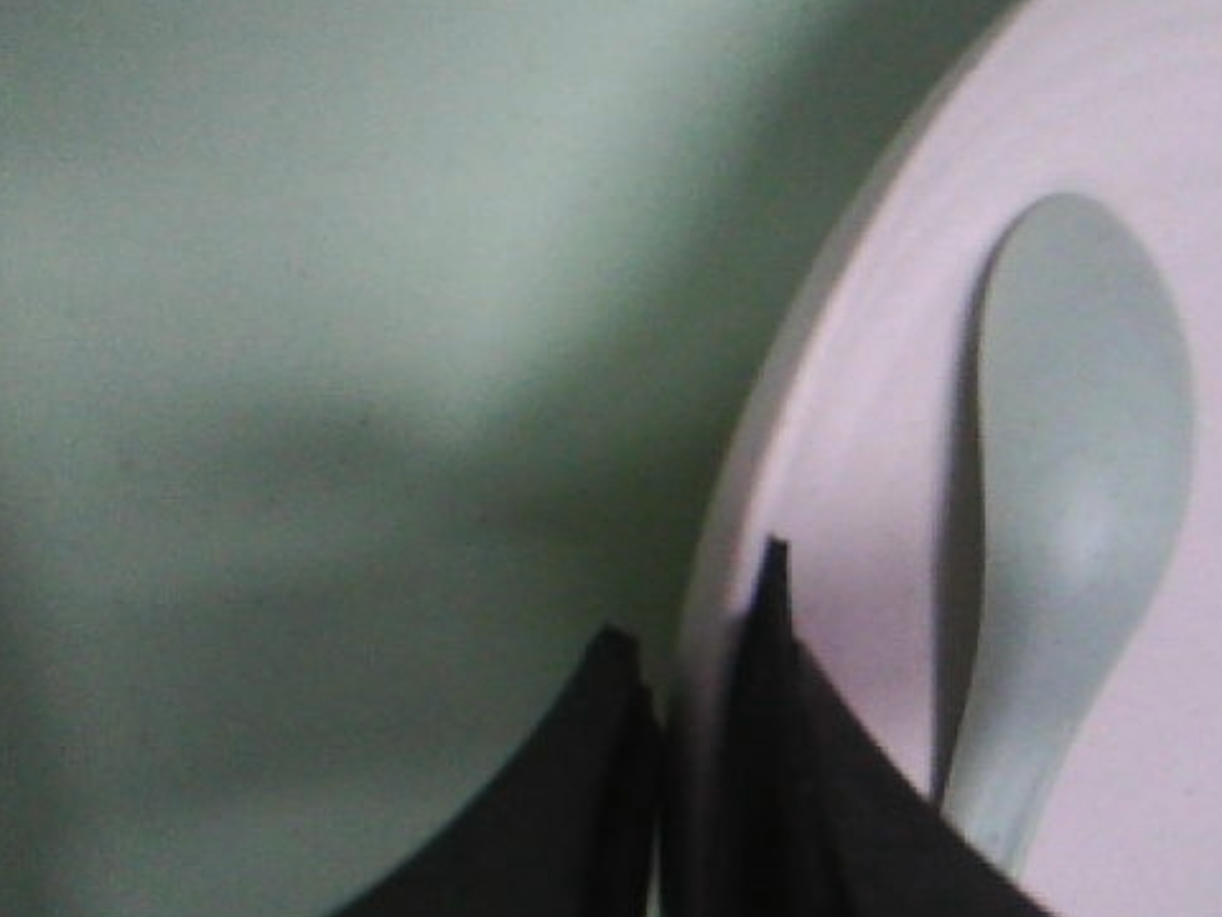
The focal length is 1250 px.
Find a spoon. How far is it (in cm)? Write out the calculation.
Pixel: (1080, 342)
Opposite edges: (1058, 771), (1098, 204)
Span in the image = sqrt((1098 - 1058)^2 + (771 - 204)^2) = 568 px
Physical span ≈ 7.9 cm
Distance from the camera = focal length * physical span / span in the image = 1250 * 7.9 / 568 = 17.4 cm
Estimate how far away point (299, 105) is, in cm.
12.7
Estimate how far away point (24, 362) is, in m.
0.113
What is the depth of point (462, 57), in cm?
13.6
